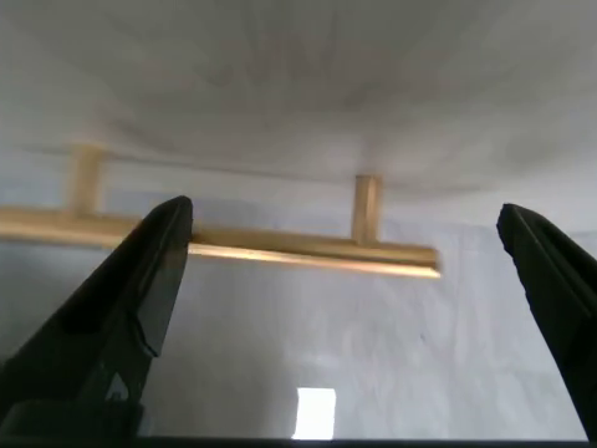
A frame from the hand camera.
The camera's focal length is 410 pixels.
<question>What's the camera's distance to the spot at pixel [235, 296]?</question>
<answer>20.6 inches</answer>
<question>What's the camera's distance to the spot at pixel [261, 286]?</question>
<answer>20.6 inches</answer>
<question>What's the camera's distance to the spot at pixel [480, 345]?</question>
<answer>21.1 inches</answer>
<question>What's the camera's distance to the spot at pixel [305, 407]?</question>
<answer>20.6 inches</answer>
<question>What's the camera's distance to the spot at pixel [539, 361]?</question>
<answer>21.1 inches</answer>
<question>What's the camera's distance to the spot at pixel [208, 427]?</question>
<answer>20.7 inches</answer>
